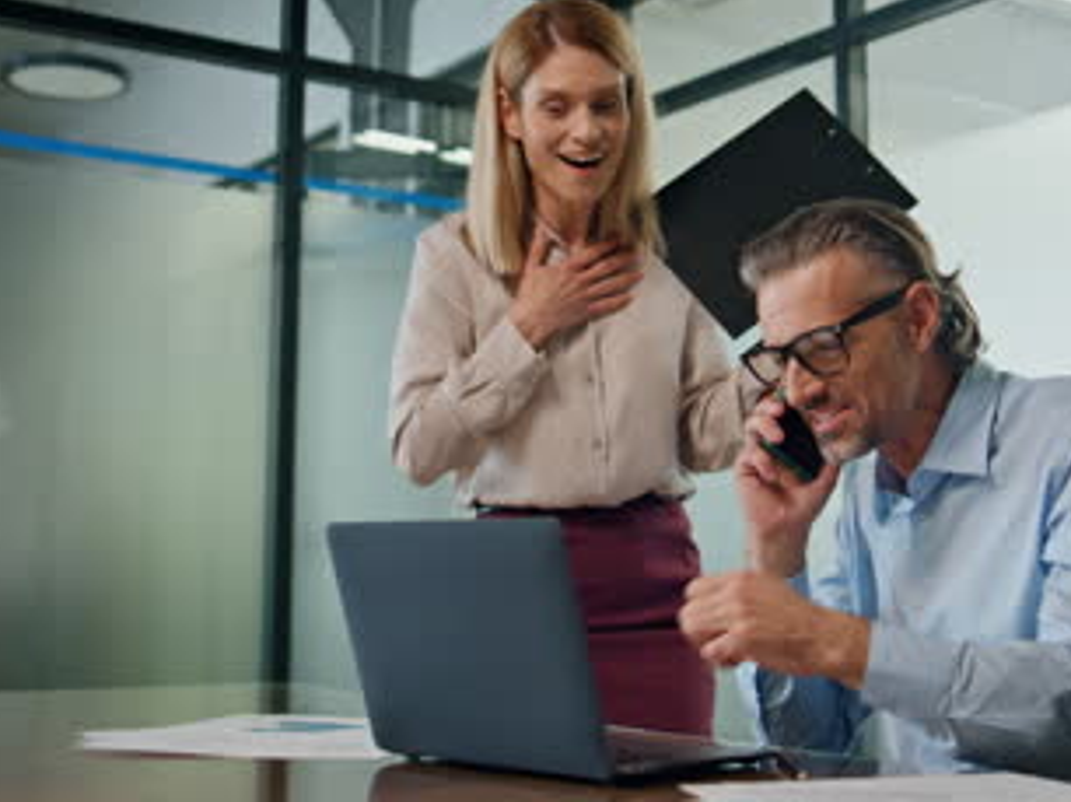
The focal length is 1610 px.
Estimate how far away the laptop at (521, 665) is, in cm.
123.1
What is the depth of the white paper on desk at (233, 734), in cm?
149.1
